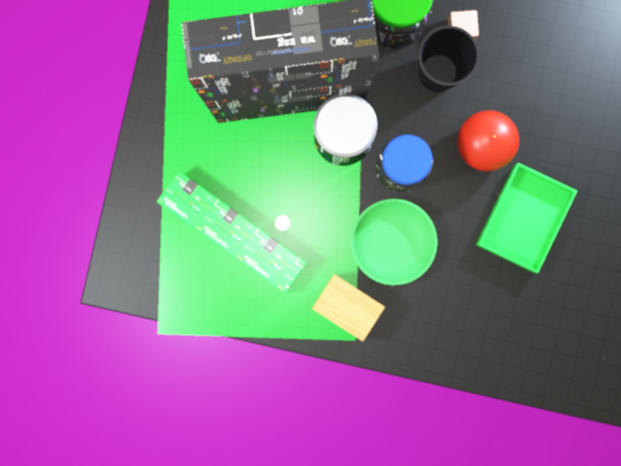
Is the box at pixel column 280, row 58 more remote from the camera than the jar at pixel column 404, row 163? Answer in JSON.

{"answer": false}

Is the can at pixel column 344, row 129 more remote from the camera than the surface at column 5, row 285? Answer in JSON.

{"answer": false}

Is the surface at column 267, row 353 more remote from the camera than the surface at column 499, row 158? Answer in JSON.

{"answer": true}

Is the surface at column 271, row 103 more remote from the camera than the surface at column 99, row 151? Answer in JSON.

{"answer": false}

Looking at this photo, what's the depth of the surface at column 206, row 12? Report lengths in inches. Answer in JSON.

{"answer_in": 48.2}

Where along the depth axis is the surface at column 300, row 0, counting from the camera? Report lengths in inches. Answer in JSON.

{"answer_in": 48.1}

